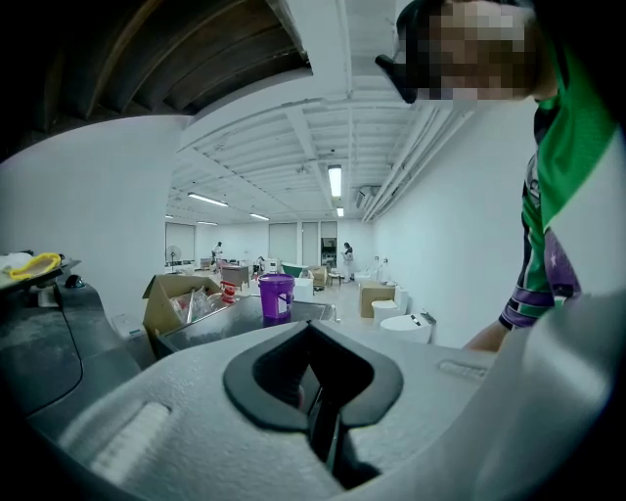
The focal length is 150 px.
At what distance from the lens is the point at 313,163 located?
80.40 inches

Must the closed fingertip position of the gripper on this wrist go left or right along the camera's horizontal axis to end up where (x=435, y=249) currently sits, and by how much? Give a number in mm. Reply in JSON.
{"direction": "right", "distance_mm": 1716}

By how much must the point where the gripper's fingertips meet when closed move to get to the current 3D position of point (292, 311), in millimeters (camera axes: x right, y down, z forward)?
(-87, 247, 571)

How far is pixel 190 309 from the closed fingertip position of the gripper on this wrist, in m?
0.938

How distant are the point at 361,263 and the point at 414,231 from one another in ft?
7.940

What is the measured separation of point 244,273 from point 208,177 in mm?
3065

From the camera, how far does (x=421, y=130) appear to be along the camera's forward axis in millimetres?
967

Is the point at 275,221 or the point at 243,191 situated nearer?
the point at 243,191

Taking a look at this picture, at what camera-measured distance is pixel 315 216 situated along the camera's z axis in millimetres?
4756

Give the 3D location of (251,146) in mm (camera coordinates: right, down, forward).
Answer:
(-844, -1525, 1840)

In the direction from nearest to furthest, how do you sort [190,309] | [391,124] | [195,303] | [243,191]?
1. [190,309]
2. [195,303]
3. [391,124]
4. [243,191]

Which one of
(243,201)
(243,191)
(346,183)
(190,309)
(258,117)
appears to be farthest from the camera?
(243,201)

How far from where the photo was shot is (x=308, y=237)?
189.36 inches

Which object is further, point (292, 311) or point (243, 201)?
point (243, 201)

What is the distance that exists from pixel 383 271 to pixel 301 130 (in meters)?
3.845

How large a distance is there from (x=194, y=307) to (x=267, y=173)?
2727 mm

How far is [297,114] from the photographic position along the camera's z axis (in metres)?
1.195

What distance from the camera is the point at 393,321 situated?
5.791 ft

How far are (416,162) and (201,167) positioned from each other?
11.273 ft

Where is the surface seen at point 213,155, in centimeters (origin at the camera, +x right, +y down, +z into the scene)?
(-154.2, -153.1, 190.5)

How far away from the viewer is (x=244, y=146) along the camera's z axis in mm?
1812

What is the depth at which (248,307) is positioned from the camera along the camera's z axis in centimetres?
69.7

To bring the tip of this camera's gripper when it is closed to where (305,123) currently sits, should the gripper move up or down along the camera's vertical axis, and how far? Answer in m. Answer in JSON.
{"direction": "up", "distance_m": 1.524}

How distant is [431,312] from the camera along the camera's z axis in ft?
5.261

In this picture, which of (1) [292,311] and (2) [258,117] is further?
(2) [258,117]

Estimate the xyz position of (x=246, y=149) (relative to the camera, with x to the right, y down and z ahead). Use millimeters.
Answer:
(-940, -1521, 1890)

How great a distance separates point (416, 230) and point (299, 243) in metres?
3.386
